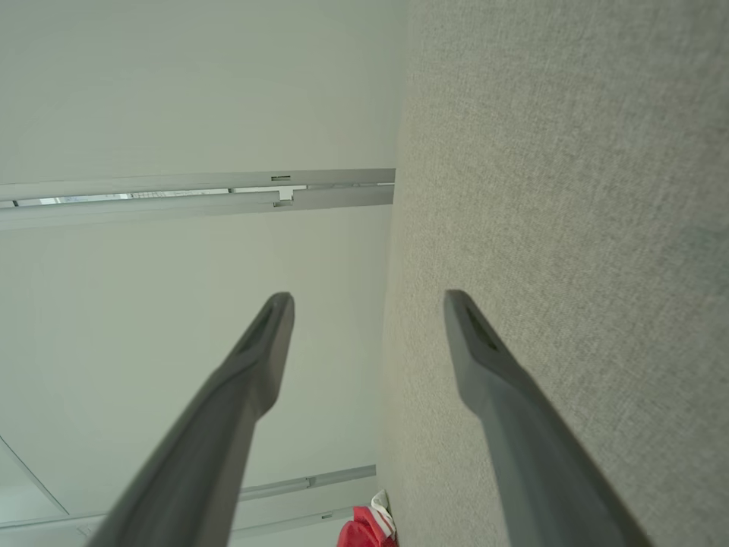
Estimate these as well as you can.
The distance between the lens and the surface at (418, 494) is thirty-eight centimetres.
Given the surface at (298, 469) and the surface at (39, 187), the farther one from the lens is the surface at (298, 469).
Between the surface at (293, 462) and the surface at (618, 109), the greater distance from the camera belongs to the surface at (293, 462).
